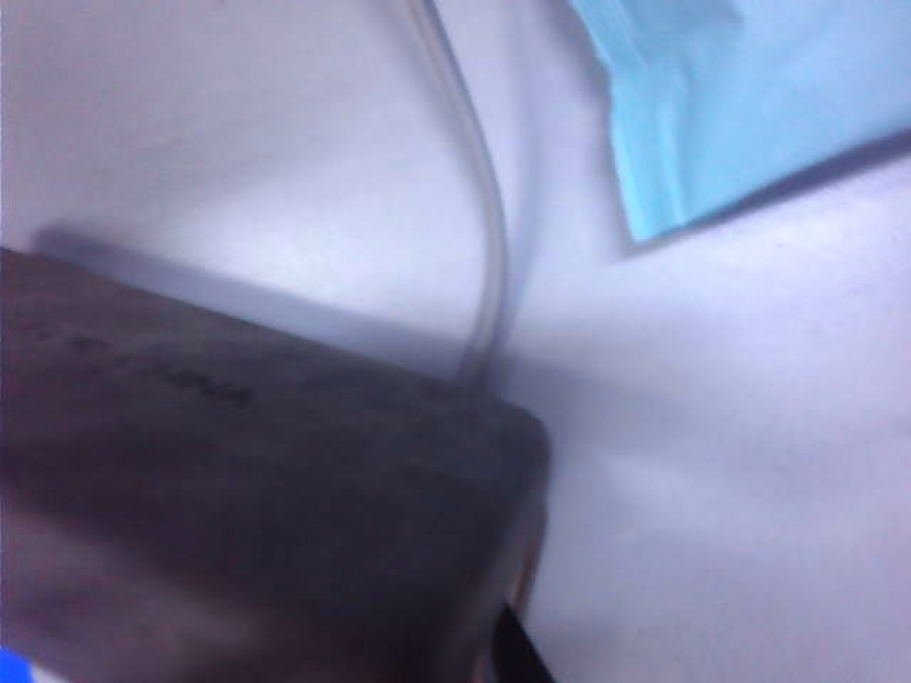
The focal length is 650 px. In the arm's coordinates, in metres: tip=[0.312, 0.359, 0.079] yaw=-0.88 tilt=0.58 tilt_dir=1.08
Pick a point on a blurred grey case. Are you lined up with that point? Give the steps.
Blurred grey case: pixel (258, 485)
Going straight down, the gripper lands at: (470, 513)
Offset right in the image ≈ -0.007 m
Offset up in the image ≈ 0.021 m
Image right, in the arm's axes = (cos(yaw), sin(yaw)) = (cos(-0.88), sin(-0.88)) = (0.637, -0.771)
Image up, in the arm's axes = (-sin(yaw), cos(yaw)) = (0.771, 0.637)
Move = offset right × image right + offset up × image up = -0.007 × (0.637, -0.771) + 0.021 × (0.771, 0.637) = (0.012, 0.019) m
New position = tip + move = (0.312, 0.359) + (0.012, 0.019) = (0.324, 0.378) m
Length of the move = √(0.012² + 0.019²) = 0.022 m
Lined up (within 0.02 m)? 0.022 ≥ 0.02, so no
